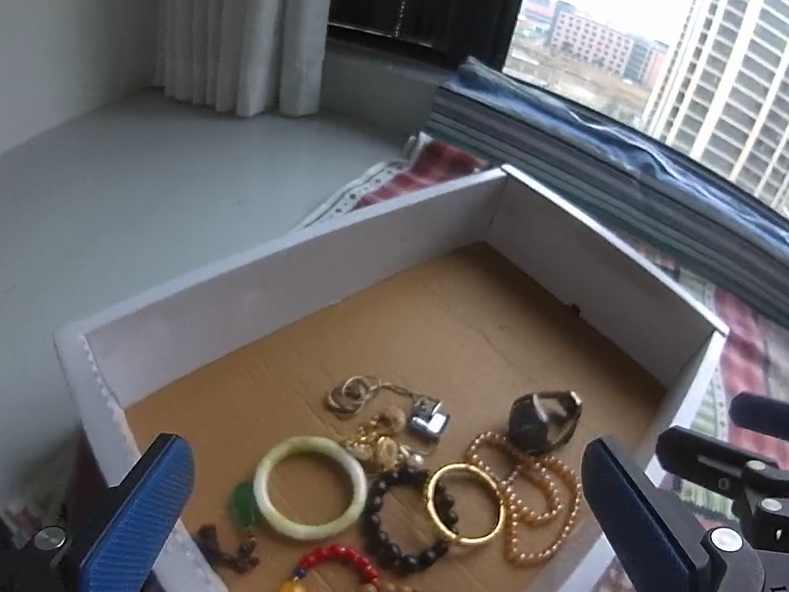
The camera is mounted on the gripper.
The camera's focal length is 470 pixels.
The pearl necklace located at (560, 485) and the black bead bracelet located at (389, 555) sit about 6.1 in from each other.
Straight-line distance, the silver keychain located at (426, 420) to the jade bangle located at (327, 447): 3.3 in.
